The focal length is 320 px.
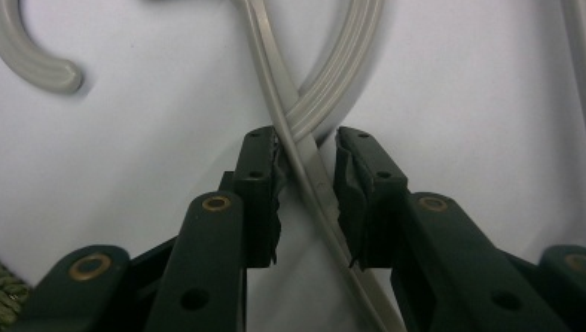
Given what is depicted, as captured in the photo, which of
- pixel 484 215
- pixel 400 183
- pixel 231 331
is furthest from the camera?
pixel 484 215

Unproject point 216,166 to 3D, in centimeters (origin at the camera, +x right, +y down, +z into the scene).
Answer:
(-2.5, 0.0, 10.5)

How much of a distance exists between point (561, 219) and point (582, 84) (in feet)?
0.138

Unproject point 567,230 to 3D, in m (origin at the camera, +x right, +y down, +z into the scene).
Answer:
(0.087, 0.020, 0.103)

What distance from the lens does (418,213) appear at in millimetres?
68

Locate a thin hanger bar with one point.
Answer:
(305, 157)

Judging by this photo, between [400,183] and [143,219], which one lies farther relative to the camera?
[143,219]

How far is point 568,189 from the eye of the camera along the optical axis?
109mm

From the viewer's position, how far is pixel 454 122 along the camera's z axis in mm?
99

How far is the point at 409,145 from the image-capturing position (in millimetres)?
100

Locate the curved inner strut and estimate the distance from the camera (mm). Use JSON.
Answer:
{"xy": [342, 70], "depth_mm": 96}

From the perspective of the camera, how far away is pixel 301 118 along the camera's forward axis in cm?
9.6

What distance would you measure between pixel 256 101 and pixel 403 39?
1.95 inches

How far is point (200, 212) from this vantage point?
2.70 inches

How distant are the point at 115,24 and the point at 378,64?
3.59 inches

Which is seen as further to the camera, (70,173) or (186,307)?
(70,173)

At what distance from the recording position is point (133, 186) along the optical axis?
11.4 cm

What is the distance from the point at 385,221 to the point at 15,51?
0.443 ft

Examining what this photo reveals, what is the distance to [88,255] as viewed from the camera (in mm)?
59
